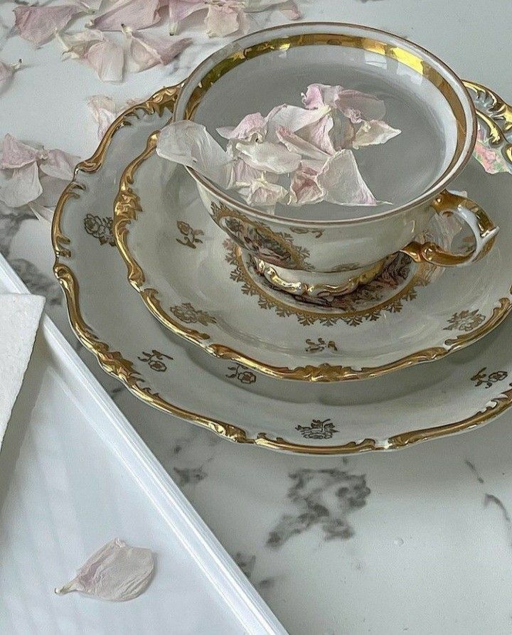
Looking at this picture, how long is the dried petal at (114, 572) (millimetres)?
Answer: 30mm.
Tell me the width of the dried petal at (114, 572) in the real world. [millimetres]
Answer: 17mm.
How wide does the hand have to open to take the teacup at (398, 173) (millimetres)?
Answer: 102mm.
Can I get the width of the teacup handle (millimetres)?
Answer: 26mm.
